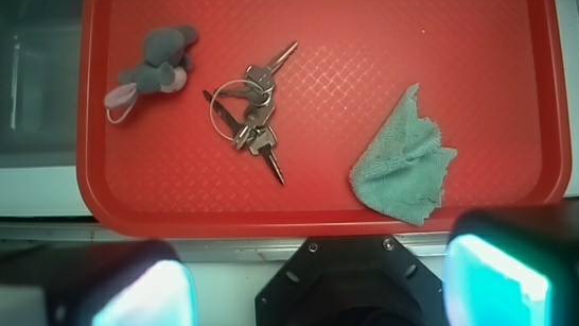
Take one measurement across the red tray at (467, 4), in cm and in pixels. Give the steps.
Actual span ≈ 40.1 cm
Opposite edges: (80, 65), (561, 59)
Apparent span = √((561 − 80)² + (65 − 59)²) = 481 px
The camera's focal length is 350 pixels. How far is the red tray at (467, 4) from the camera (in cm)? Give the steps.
Depth = focal length × actual span / apparent span = 350 × 40.1 / 481 = 29.2 cm
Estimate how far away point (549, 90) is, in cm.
28.5
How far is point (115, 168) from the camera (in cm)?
28.3
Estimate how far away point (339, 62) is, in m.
0.29
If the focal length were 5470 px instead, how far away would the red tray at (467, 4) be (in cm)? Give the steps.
Depth = focal length × actual span / apparent span = 5470 × 40.1 / 481 = 456.0 cm
